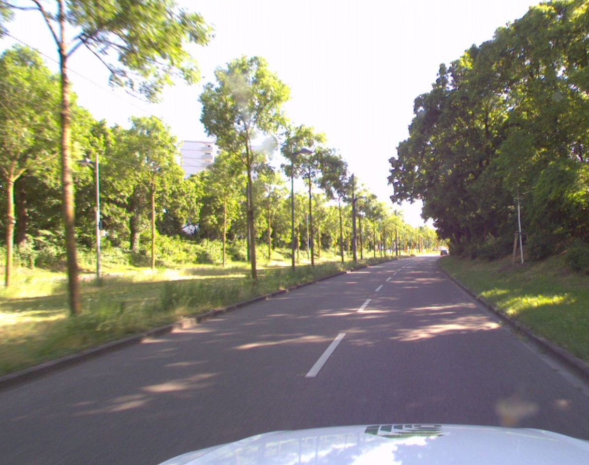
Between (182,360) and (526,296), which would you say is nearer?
(182,360)

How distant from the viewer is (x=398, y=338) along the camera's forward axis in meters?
7.88

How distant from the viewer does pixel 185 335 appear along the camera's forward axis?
921 centimetres

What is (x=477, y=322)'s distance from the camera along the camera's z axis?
9.16 meters

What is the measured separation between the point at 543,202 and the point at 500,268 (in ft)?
10.9

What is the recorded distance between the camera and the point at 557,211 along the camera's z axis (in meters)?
16.0

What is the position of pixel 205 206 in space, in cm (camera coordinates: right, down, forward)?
(-1001, -306, 6038)

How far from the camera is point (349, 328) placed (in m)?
9.10

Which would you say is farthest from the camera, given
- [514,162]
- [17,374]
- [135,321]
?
[514,162]

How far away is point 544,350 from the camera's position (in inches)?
245

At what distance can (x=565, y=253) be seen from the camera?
1586cm

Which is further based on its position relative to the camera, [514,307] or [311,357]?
[514,307]

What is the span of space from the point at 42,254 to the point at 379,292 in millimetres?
29309

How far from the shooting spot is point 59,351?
290 inches

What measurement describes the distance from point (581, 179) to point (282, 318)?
11865mm

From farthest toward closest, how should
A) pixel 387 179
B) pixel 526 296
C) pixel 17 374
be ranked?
pixel 387 179 → pixel 526 296 → pixel 17 374

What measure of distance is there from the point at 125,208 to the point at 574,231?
44510mm

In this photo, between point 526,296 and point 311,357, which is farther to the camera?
point 526,296

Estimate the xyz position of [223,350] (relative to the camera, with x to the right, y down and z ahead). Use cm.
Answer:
(-103, 183, 772)

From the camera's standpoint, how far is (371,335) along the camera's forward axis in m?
8.32

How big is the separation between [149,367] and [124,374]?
331 mm

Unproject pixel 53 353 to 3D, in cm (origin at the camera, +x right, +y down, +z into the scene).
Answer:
(-318, 166, 730)

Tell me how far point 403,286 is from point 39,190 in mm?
24328
